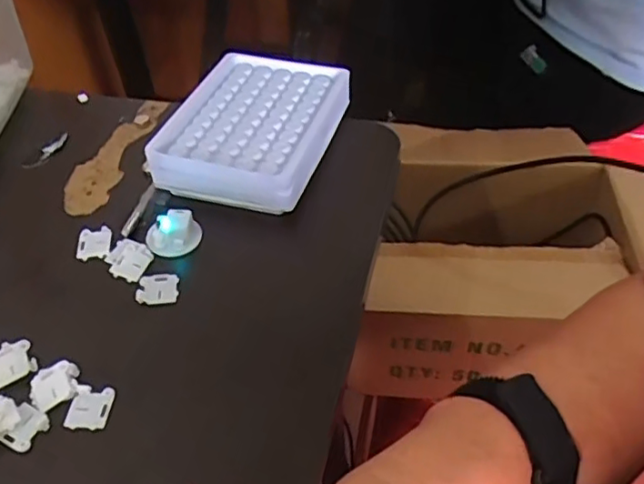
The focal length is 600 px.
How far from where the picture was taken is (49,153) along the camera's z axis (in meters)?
0.441

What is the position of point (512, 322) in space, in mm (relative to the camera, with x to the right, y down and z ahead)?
(164, 69, 520)

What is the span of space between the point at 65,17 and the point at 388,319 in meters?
0.597

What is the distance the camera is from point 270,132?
39.4 centimetres

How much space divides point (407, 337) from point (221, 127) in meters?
0.268

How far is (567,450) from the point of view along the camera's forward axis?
0.829 feet

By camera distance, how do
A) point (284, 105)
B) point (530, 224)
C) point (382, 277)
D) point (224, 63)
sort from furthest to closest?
point (530, 224) → point (382, 277) → point (224, 63) → point (284, 105)

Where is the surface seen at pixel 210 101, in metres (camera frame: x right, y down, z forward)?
(-0.078, -0.098, 0.422)

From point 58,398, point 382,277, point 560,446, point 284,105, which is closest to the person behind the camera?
point 560,446

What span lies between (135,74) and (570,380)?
0.780 m

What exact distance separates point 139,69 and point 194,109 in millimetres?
522

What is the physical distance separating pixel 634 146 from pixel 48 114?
0.760m

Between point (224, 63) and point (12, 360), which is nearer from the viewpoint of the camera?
point (12, 360)

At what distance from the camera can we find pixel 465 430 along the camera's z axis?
9.76 inches

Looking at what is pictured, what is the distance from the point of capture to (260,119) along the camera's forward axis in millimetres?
407

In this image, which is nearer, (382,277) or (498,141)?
(382,277)

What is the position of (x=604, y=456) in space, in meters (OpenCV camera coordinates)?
(0.123, 0.093, 0.263)

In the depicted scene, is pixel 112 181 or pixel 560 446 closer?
pixel 560 446

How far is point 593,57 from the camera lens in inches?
29.70

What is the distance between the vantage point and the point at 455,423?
254 mm

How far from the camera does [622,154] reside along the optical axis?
0.853 m

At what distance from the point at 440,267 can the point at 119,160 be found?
302mm

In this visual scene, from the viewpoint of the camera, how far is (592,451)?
261 millimetres
